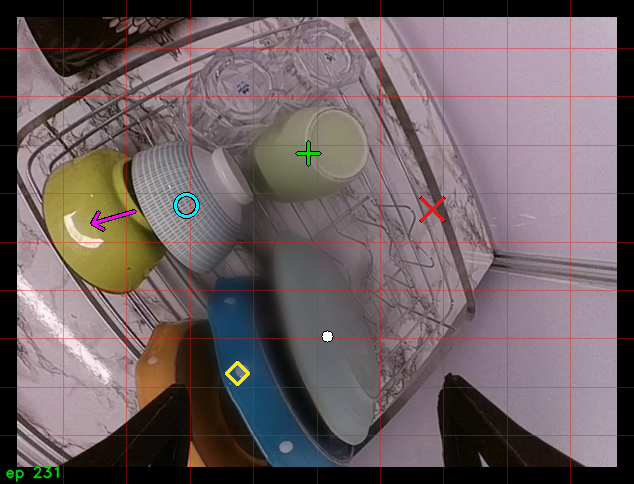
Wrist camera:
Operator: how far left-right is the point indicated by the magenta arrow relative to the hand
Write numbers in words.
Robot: thirteen centimetres to the left
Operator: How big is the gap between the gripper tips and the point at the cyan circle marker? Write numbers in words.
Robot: fifteen centimetres
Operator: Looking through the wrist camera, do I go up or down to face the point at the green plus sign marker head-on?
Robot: up
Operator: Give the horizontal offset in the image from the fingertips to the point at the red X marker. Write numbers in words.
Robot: nineteen centimetres to the right
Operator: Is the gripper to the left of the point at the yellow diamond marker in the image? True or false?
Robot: false
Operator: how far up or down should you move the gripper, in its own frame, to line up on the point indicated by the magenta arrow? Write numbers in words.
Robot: two centimetres up
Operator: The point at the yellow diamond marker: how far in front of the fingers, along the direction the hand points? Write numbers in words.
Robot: five centimetres
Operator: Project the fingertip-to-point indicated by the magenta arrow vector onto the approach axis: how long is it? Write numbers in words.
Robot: nine centimetres
